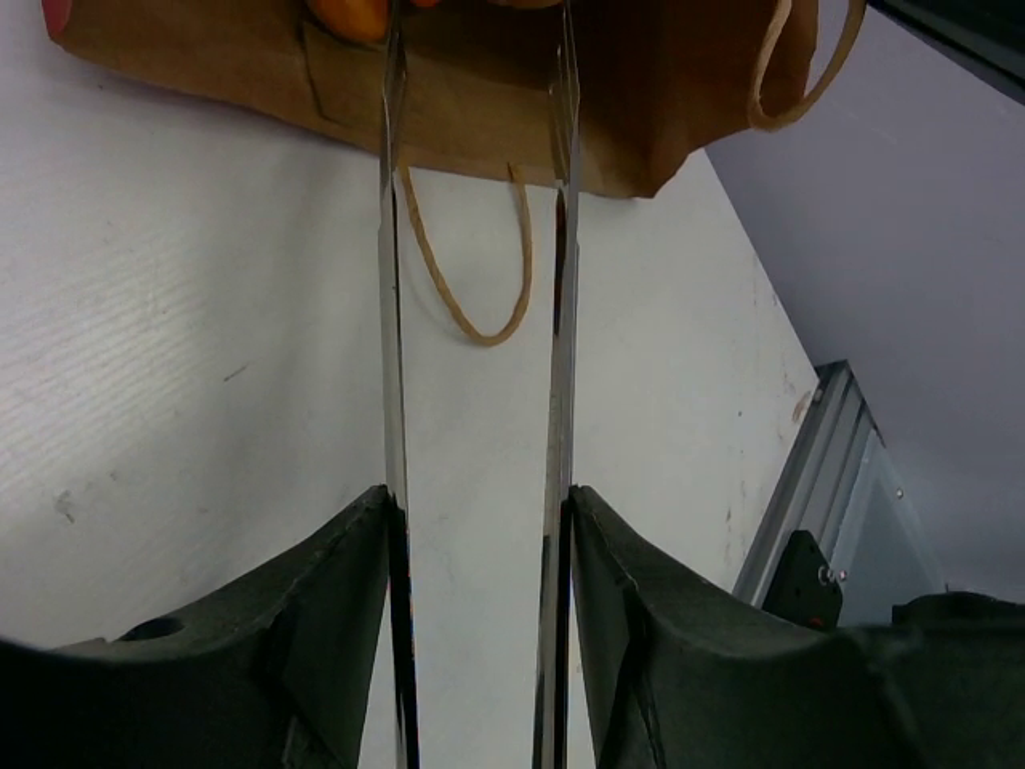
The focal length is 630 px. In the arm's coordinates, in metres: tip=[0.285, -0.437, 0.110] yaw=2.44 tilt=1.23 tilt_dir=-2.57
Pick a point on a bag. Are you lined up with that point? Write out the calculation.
Bag: at (678, 72)
Spot straight below the gripper: (316, 518)
Gap right in the picture ~ 0.153 m
Gap up in the picture ~ 0.243 m
Picture right, in the arm's axes = (cos(yaw), sin(yaw)) = (cos(2.44), sin(2.44)) = (-0.764, 0.645)
Picture up, in the arm's axes = (-sin(yaw), cos(yaw)) = (-0.645, -0.764)
Move = gap right * picture right + gap up * picture up = 0.153 * (-0.764, 0.645) + 0.243 * (-0.645, -0.764) = (-0.274, -0.087) m
Goal = tip + move = (0.285, -0.437) + (-0.274, -0.087) = (0.011, -0.524) m
Distance to move = sqrt((-0.274)**2 + (-0.087)**2) = 0.287 m
Lined up (within 0.02 m)? 0.287 >= 0.02, so no
